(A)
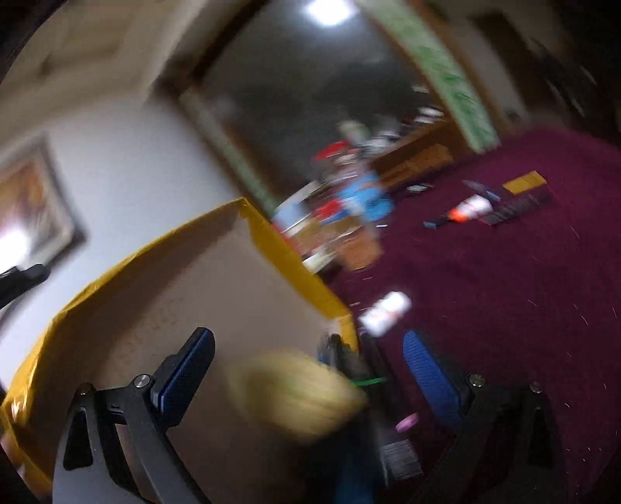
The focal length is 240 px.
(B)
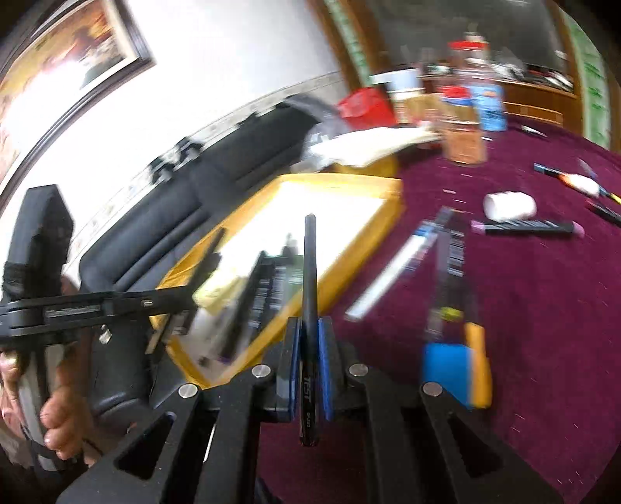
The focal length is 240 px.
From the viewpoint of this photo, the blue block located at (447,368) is 0.4 ft away.
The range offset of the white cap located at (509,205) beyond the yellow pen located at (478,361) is 0.2 ft.
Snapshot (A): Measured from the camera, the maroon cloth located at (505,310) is 0.6 ft away.
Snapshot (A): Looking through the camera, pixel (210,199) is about 5.7 ft away.
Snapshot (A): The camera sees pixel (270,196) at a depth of 5.5 ft.
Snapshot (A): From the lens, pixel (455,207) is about 1.3 ft away.
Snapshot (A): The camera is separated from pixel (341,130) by 4.4 ft.
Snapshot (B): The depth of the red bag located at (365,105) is 3.2 ft.
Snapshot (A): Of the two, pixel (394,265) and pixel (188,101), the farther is pixel (188,101).
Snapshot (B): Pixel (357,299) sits 0.7 ft from the camera.
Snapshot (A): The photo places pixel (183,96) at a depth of 4.8 ft.
